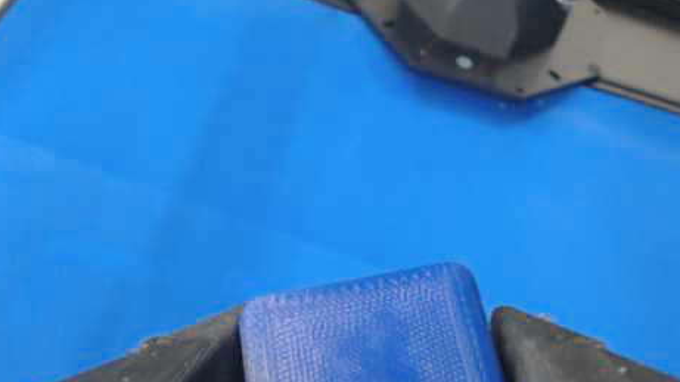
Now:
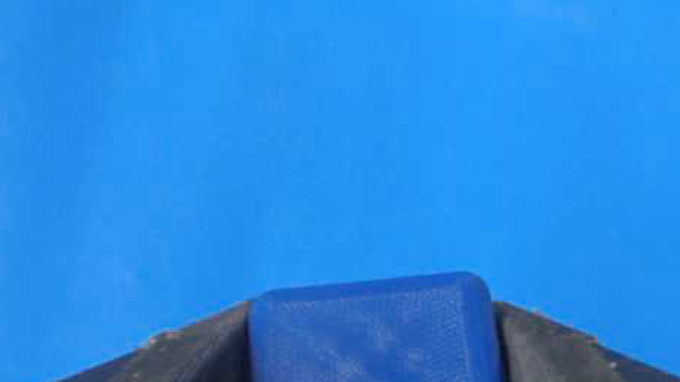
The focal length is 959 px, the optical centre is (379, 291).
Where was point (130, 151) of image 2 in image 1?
out of view
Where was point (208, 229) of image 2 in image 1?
out of view
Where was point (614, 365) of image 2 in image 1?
on the gripper
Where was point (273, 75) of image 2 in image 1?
out of view
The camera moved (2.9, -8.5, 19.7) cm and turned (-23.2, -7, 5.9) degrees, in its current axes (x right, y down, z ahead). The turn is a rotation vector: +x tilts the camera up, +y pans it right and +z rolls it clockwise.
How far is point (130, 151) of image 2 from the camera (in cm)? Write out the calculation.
In image 1: out of view, so can't triangulate
Depth by eye ≈ 28.5 cm
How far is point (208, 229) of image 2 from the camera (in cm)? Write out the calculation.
In image 1: out of view, so can't triangulate
Depth by eye ≈ 28.1 cm
